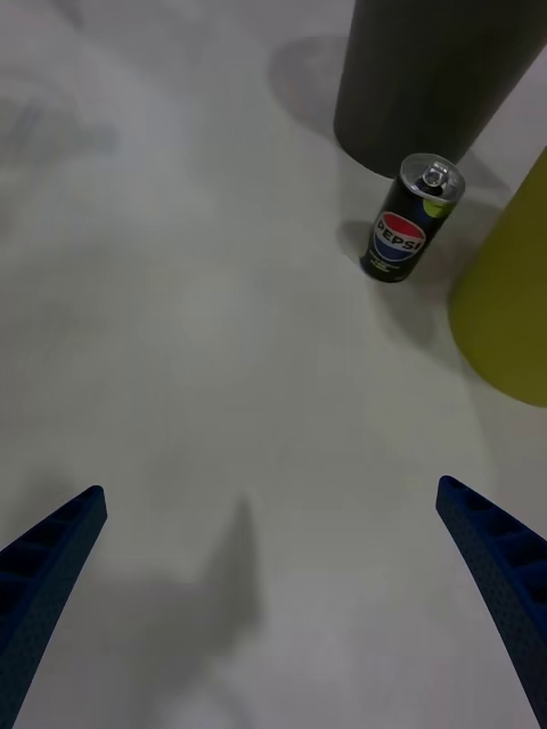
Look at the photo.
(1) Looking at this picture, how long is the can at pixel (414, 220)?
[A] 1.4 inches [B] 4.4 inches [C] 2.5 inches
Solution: B
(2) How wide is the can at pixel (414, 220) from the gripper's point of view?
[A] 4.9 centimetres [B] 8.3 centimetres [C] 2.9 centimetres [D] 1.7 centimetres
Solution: A
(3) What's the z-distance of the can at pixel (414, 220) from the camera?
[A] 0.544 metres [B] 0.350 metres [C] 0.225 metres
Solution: B
